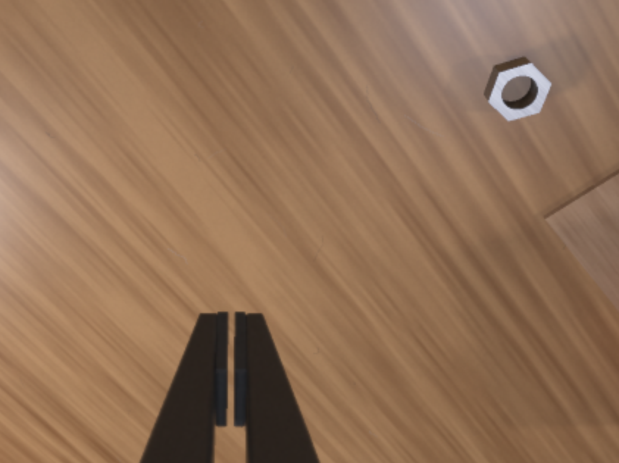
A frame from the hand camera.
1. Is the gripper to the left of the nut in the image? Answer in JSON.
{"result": true}
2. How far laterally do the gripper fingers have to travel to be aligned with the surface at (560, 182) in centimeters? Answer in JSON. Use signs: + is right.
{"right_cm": 11.0}
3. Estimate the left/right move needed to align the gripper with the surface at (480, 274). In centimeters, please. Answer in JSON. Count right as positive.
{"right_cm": 9.0}
